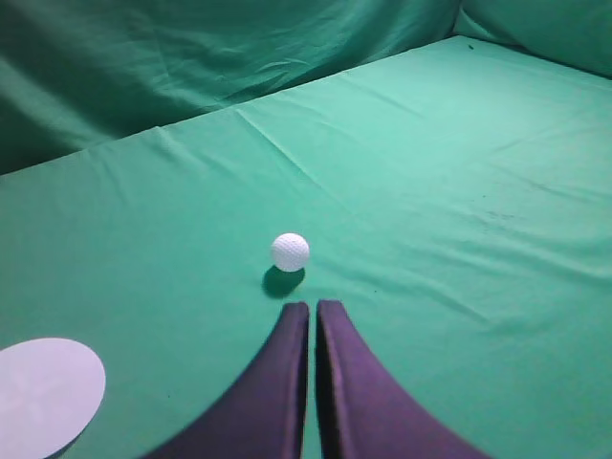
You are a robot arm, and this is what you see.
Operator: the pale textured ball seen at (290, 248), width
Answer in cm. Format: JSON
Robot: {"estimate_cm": 3.7}
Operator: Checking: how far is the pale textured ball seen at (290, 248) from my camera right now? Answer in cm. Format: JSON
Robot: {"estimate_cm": 46.4}
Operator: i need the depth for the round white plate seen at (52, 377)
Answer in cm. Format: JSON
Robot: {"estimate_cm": 40.2}
